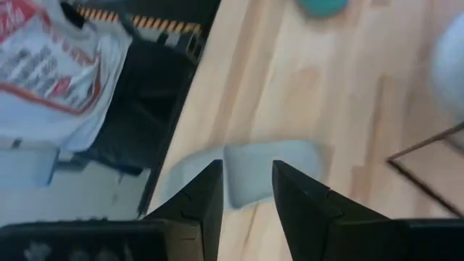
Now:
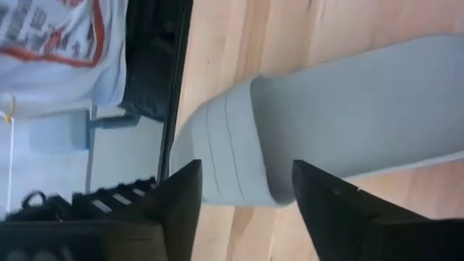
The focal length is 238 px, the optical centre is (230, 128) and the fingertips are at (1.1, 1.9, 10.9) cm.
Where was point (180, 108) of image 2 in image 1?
[168, 155]
